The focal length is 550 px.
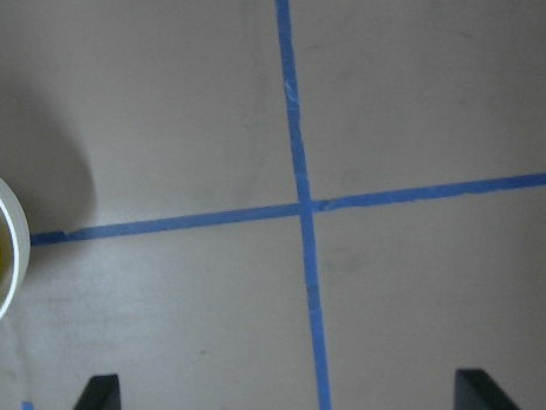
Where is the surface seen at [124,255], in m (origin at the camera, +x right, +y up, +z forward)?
(-0.117, -0.040, 0.429)

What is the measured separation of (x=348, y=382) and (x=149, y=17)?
1.067 ft

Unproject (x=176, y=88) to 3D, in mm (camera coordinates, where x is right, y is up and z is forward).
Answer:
(-72, 88, 405)

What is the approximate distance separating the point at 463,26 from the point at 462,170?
10.6 cm

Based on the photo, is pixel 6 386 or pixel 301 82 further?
pixel 6 386

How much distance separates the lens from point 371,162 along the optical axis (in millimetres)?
419

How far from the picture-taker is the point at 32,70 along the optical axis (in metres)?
0.400

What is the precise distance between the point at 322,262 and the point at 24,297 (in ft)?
0.791

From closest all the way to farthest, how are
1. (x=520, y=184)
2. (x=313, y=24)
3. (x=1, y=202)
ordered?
(x=1, y=202), (x=313, y=24), (x=520, y=184)

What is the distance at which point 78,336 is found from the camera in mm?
441

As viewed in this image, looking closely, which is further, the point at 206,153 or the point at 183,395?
the point at 183,395

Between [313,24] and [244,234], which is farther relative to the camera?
[244,234]

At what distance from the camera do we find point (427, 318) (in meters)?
0.444

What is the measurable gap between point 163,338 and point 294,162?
177mm

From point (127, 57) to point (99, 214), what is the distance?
0.123 meters

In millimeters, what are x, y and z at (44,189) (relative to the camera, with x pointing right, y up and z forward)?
(-178, 12, 419)

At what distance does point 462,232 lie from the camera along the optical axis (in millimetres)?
431

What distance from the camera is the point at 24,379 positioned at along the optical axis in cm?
44.7

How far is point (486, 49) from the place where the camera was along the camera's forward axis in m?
0.405

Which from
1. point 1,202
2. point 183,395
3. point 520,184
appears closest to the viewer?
point 1,202

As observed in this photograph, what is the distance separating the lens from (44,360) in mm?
445

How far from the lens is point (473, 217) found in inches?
16.90

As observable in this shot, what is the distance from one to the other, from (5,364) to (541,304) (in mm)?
435
